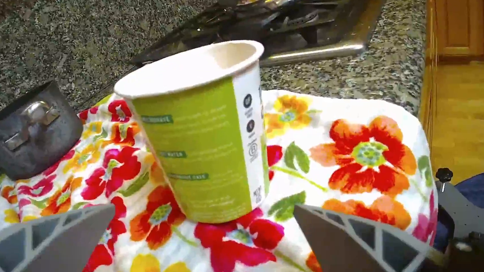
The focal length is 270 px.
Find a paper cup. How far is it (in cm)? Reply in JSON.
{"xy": [194, 100], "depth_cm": 12.5}
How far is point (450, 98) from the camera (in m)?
1.24
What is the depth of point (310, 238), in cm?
9.8
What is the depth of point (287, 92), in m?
0.26
